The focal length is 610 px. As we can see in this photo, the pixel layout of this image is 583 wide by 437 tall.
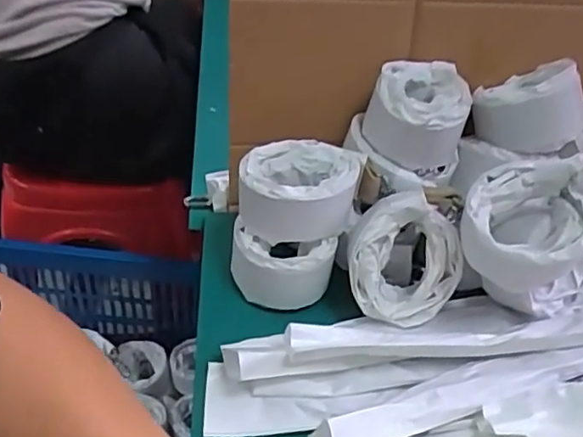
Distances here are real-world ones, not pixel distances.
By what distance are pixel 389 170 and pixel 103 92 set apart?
551mm

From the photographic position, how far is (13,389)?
0.297m

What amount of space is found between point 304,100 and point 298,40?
0.102 metres

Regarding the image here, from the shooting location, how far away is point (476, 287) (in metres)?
0.539

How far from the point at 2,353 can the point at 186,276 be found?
668mm

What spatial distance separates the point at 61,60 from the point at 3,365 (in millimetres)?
646

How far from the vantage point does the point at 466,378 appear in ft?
1.367

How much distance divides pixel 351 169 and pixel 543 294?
0.185 metres

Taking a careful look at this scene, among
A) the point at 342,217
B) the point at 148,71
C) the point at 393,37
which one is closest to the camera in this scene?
the point at 342,217

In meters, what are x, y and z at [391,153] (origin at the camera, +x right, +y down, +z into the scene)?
(0.084, -0.055, 0.508)

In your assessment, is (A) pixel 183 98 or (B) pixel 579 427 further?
(A) pixel 183 98

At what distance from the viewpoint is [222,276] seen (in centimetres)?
54.8

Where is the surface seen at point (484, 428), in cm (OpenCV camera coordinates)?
(12.2, 13.2, 38.4)

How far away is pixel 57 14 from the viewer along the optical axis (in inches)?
33.54

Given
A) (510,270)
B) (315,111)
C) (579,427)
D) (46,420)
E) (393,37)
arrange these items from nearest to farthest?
(46,420), (579,427), (510,270), (393,37), (315,111)

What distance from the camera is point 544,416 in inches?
14.87

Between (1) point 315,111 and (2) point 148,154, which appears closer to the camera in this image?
(1) point 315,111

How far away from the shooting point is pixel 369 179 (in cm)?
51.2

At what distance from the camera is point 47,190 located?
3.317 feet

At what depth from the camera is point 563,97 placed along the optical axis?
483 mm

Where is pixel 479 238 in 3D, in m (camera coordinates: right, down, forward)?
(0.130, 0.014, 0.420)

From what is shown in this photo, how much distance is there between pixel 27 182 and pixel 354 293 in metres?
0.734

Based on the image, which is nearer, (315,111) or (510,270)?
(510,270)
